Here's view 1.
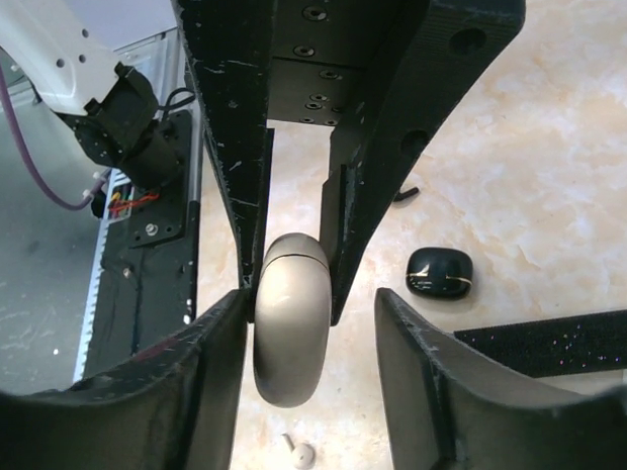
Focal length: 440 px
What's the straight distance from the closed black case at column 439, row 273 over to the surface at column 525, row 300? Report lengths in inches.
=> 2.8 inches
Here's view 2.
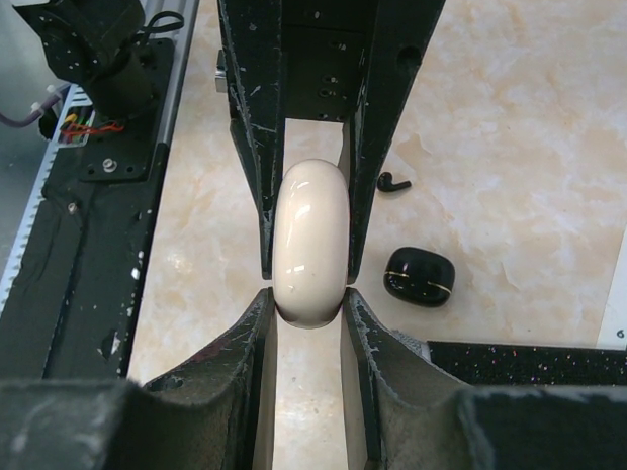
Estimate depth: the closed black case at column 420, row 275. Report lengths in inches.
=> 13.2 inches
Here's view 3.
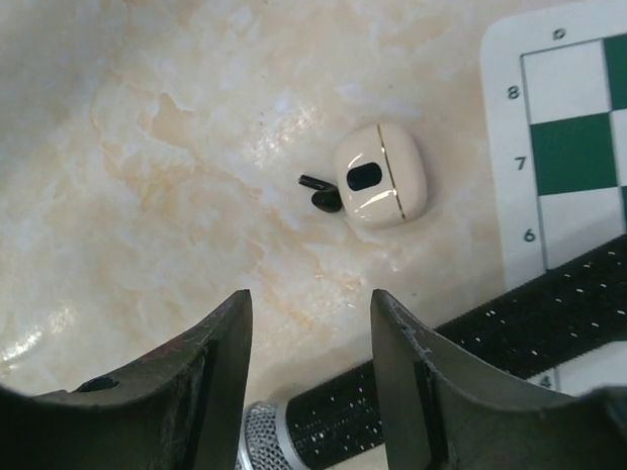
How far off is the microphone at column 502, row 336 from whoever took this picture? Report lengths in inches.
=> 7.6 inches
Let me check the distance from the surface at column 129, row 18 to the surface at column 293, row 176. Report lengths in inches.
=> 6.6 inches
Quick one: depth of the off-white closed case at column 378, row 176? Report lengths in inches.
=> 8.8 inches
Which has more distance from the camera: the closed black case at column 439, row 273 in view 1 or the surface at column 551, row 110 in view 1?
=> the surface at column 551, row 110 in view 1
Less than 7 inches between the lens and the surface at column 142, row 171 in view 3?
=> no
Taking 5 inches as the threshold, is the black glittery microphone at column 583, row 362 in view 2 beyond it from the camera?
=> yes
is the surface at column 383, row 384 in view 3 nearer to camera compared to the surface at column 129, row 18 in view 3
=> yes
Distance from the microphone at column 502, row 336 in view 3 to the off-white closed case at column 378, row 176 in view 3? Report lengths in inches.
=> 3.8 inches
